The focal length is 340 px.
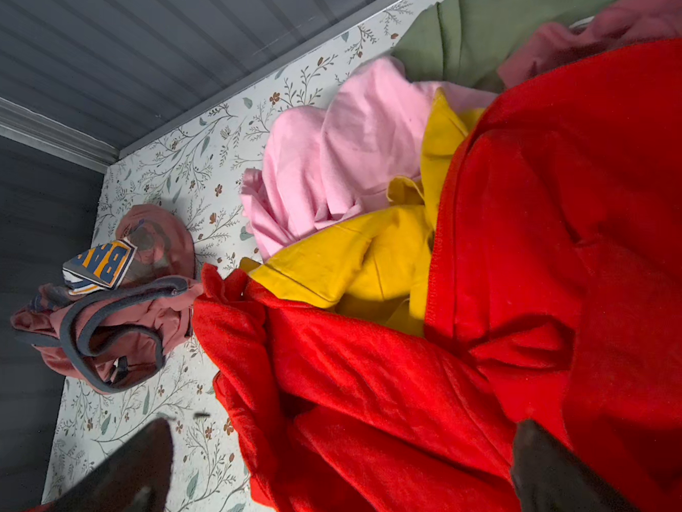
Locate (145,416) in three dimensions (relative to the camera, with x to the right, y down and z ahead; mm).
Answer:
(-270, 206, 487)

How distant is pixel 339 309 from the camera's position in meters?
0.26

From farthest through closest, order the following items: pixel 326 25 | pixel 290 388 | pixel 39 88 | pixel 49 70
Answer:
pixel 39 88
pixel 49 70
pixel 326 25
pixel 290 388

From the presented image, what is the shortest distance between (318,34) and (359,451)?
0.47 meters

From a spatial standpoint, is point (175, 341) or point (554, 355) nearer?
point (554, 355)

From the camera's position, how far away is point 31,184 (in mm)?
663

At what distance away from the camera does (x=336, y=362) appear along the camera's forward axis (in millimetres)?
241

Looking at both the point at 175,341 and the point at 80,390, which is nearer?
the point at 175,341

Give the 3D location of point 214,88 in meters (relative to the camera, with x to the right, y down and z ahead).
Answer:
(-0.216, -0.270, 0.581)

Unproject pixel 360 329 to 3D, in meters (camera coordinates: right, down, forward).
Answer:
(0.013, 0.047, 0.238)

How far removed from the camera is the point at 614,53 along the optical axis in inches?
6.72

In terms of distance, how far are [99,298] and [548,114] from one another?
0.46 metres

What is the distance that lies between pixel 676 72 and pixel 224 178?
18.52 inches

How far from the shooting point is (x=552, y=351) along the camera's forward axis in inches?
6.77

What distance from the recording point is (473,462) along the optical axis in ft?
0.63

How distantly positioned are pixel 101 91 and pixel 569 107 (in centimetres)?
70.2

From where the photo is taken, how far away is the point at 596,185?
0.530 feet

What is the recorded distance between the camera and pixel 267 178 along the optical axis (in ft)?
1.09

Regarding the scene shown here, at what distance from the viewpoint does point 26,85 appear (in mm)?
575

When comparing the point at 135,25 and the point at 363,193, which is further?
the point at 135,25

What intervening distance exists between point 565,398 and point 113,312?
44.4 centimetres

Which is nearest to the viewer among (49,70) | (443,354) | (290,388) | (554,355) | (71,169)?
(554,355)

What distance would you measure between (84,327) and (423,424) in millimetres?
386
